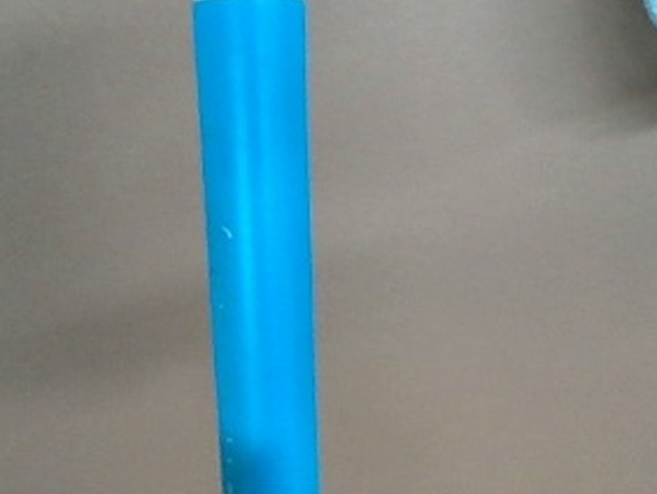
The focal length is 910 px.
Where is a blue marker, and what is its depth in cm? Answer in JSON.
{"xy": [250, 8], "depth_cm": 12.0}
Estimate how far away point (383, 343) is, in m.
0.366
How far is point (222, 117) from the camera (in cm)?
12.4
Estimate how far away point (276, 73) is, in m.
0.122
